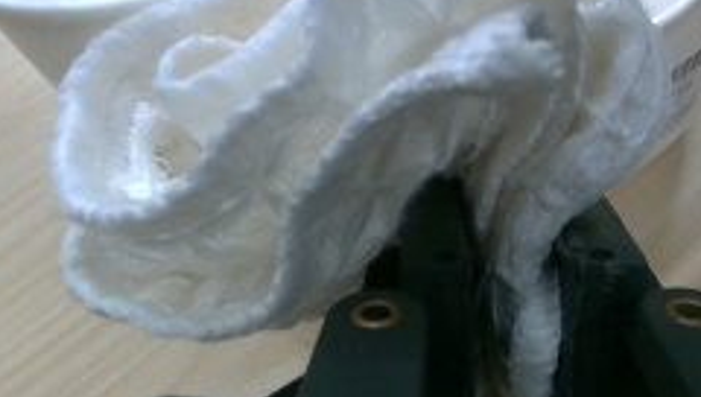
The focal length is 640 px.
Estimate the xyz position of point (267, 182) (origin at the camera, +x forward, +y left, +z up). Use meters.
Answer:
(0.086, 0.011, 0.002)

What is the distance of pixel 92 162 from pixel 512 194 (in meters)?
0.058

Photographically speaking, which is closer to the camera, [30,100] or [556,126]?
[556,126]

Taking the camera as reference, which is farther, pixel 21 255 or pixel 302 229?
pixel 21 255

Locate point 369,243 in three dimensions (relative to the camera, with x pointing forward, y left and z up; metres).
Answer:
(0.090, -0.003, -0.006)

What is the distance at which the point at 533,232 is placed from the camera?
83 mm

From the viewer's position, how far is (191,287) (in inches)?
3.78

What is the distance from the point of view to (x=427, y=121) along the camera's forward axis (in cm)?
8.0

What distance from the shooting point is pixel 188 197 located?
8.7cm

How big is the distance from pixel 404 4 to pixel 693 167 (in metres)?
0.173

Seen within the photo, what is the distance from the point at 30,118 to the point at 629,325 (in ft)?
0.981

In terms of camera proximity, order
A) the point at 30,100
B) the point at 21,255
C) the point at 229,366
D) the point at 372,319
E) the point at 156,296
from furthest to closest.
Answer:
the point at 30,100 → the point at 21,255 → the point at 229,366 → the point at 156,296 → the point at 372,319

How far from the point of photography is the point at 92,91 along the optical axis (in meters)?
0.092

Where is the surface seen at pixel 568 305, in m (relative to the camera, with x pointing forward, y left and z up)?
(0.079, -0.028, -0.014)

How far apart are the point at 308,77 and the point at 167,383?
16.5cm

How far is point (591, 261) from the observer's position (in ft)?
0.243

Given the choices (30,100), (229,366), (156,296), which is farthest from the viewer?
(30,100)

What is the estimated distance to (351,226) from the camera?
8.7 cm

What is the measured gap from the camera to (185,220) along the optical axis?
9.0 centimetres

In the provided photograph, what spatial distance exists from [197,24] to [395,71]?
3.0cm

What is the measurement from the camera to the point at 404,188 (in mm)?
87

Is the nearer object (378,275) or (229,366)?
(378,275)

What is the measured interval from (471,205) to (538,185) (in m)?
0.011
